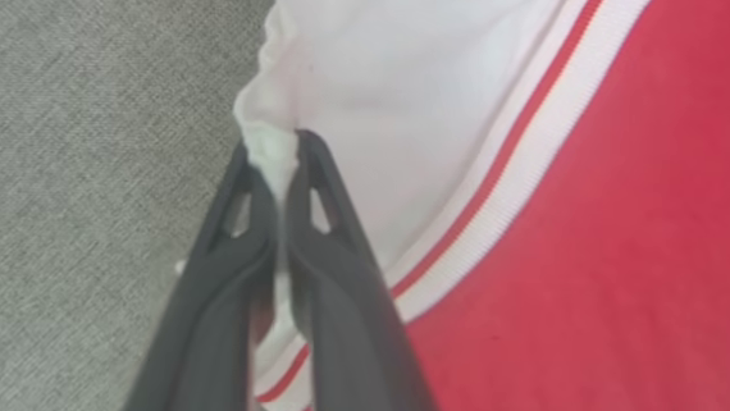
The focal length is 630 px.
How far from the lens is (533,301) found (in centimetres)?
18.2

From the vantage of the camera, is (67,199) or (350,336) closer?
(350,336)

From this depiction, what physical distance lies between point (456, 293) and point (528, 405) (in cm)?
3.8

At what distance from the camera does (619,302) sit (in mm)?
184

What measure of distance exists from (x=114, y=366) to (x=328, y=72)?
0.105 meters

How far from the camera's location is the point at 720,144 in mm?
176

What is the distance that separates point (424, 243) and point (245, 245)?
0.324 ft

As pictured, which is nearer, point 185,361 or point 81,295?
point 185,361

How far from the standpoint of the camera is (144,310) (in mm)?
179

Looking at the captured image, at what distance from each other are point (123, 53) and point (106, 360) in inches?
3.48

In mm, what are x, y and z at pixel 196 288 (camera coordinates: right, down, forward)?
(-20, 10, 74)

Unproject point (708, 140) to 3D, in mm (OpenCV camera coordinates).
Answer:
(93, -18, 175)

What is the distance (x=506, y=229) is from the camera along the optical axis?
0.175m

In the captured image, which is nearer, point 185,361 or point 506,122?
point 185,361

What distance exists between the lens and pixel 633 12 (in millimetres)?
165

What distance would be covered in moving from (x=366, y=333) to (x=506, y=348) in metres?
0.122

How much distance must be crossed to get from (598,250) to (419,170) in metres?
0.055

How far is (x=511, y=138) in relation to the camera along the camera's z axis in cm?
16.9

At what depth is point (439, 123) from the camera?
166 mm

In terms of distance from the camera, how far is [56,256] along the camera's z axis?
0.576ft

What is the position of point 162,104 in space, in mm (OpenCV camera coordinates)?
(-56, -28, 168)
